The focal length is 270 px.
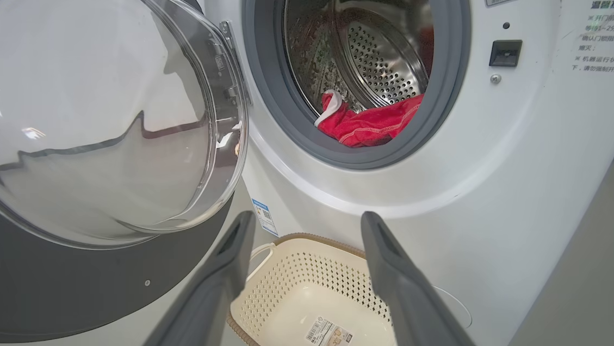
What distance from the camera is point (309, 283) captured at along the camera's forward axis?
57.5 cm

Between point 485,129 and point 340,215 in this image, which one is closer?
point 485,129

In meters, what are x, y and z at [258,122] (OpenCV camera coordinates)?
(-0.094, -0.095, 0.505)

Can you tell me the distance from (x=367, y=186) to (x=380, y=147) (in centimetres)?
7.8

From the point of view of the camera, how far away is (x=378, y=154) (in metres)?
0.37

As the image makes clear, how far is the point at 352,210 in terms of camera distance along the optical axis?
17.57 inches

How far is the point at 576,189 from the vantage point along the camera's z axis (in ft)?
0.73

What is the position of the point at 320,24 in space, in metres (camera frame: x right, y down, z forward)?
(0.028, -0.326, 0.583)

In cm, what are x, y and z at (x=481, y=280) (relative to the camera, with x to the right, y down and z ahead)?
(22.2, 13.7, 33.7)

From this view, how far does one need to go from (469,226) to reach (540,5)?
22.2 centimetres

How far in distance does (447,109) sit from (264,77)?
287 mm

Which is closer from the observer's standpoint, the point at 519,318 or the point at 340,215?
the point at 519,318

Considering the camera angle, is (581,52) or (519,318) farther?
(519,318)

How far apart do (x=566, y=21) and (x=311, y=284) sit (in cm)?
55.0

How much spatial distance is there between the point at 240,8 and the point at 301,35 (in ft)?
0.52

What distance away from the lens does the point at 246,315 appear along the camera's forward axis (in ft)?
1.55

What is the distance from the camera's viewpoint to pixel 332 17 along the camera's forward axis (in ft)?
1.96

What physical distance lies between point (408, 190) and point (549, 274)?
0.556 ft

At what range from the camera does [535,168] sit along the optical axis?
0.779ft

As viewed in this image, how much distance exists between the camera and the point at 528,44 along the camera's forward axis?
21.2cm

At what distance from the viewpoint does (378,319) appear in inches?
19.09

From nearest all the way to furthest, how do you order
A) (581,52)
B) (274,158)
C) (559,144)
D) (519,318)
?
1. (581,52)
2. (559,144)
3. (519,318)
4. (274,158)

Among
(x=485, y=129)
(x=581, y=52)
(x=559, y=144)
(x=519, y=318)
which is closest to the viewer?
(x=581, y=52)
